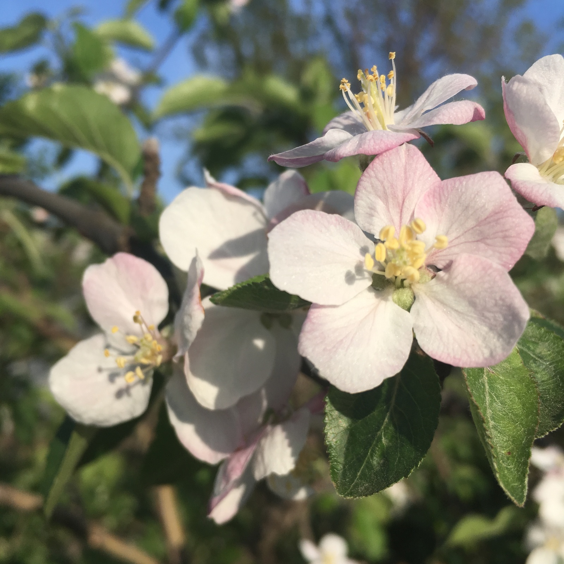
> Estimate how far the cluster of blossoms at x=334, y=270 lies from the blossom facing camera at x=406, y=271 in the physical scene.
roughly 1 cm
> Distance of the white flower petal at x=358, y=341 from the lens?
roughly 11 cm
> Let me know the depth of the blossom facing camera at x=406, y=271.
roughly 11 cm
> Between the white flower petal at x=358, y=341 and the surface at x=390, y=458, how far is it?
roughly 2 cm
